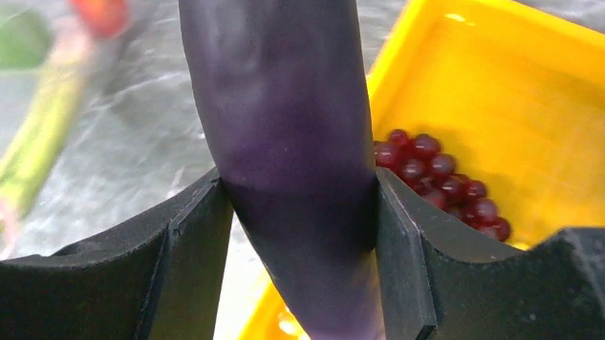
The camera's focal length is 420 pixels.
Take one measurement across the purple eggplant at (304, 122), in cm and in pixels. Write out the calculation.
True size ≈ 4.7 cm
Edge pixels: (206, 135), (369, 114)
Apparent size = √((369 - 206)² + (135 - 114)²) = 164 px
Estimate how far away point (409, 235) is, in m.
0.089
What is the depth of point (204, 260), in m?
0.108
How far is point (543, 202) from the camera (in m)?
0.352
